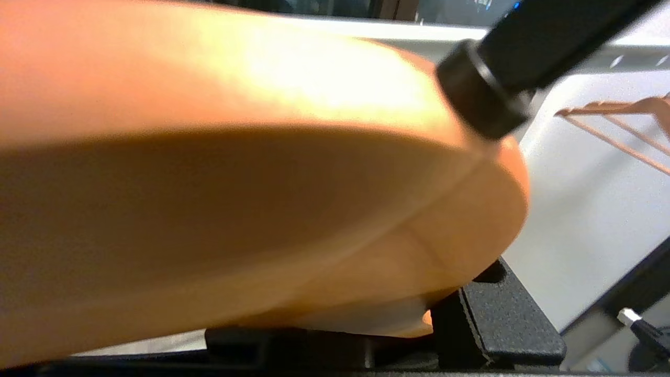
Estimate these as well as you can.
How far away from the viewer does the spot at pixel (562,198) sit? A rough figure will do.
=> 1.4 meters
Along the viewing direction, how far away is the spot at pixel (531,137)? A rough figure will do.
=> 1.5 meters
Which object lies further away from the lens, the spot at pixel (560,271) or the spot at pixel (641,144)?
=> the spot at pixel (560,271)
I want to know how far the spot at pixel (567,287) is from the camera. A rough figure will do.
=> 1.5 meters
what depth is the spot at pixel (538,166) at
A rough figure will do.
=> 1.5 meters
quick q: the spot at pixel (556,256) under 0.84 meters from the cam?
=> no
